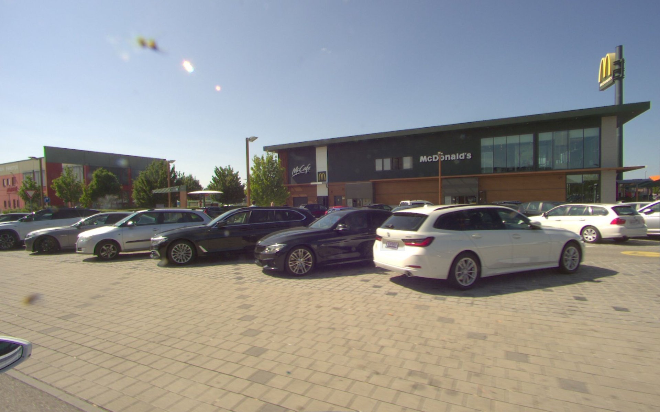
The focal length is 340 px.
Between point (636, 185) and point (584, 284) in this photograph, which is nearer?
point (584, 284)

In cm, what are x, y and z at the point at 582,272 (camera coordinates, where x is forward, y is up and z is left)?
(711, -123, -532)

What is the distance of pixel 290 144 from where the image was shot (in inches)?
1770

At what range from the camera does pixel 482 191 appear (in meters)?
36.3

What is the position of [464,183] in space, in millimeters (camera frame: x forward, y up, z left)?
(35965, 2940, -14351)

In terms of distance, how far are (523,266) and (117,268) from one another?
9.54 meters

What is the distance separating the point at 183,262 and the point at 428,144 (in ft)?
113

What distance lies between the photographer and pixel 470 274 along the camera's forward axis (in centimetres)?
592

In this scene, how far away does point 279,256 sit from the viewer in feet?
23.5

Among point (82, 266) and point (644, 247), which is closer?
point (82, 266)

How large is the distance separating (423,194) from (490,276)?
3411 centimetres

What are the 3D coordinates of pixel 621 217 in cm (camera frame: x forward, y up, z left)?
(1151, -18, -993)

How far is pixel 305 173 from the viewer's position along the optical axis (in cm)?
4614

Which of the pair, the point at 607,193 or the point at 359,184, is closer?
the point at 607,193

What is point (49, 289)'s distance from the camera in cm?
658

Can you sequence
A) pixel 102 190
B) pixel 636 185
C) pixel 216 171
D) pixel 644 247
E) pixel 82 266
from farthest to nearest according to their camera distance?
pixel 102 190 > pixel 216 171 > pixel 636 185 > pixel 644 247 > pixel 82 266

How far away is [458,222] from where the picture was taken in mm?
6132

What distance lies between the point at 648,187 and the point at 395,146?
2567 centimetres

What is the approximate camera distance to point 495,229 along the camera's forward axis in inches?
244

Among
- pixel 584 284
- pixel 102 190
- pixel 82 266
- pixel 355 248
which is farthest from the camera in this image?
pixel 102 190

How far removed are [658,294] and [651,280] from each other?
1207 mm

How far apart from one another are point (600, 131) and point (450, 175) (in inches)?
541

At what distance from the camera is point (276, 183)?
23278 millimetres
